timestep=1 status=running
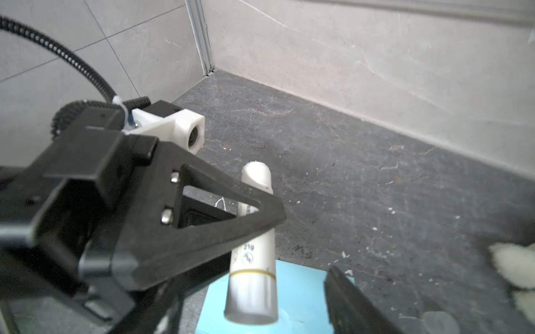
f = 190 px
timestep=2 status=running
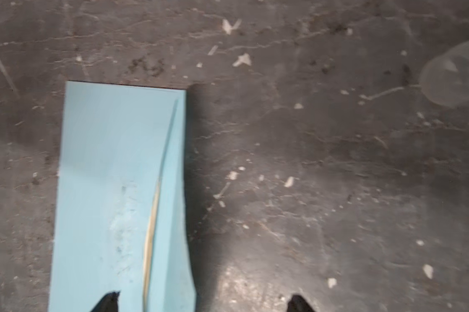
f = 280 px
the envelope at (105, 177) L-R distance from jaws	left by 8 centimetres
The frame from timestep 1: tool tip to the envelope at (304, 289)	24 centimetres
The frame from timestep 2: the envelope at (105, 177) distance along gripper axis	13 centimetres
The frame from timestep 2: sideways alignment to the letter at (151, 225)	left by 4 centimetres
